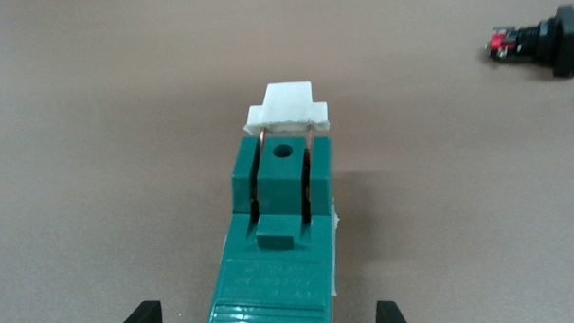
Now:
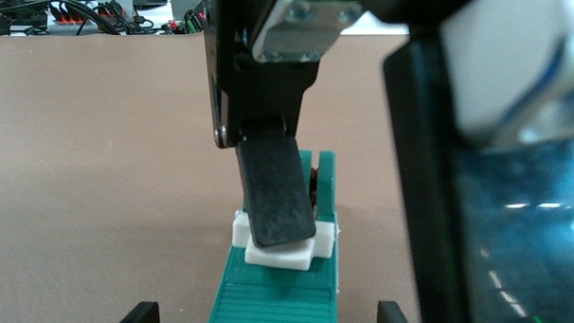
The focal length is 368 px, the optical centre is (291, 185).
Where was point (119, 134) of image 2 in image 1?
[106, 100]
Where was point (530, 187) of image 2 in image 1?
moved
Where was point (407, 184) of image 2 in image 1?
moved
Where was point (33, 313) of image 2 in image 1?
[41, 320]
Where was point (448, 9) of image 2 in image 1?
moved
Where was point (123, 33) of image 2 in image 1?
out of view
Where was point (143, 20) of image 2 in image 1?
out of view
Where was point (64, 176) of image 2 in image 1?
[55, 157]
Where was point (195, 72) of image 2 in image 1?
[182, 8]
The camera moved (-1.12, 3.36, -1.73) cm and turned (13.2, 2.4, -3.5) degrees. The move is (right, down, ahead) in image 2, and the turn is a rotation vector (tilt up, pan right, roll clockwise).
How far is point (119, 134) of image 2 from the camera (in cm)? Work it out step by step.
Same point in image 1: (106, 100)
Lens distortion: small
With the camera's turn undone = (106, 100) rotated by (-13.2, -2.4, 3.5) degrees = (95, 174)
Shift in y = 174 − 134 = 40 px
Pixels from centre = 174 − 185 = -11 px
Depth = (focal length × move down − pixels from centre × move ahead) ÷ shift = (368 × 3.36 − (-11) × (-1.73)) ÷ 40 = (1236.48 − 19.03) ÷ 40 = 1217.45 ÷ 40 = 30.4 cm
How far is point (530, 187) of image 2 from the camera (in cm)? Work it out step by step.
Same point in image 1: it moved, so can't triangulate
Depth ≈ 6.8 cm
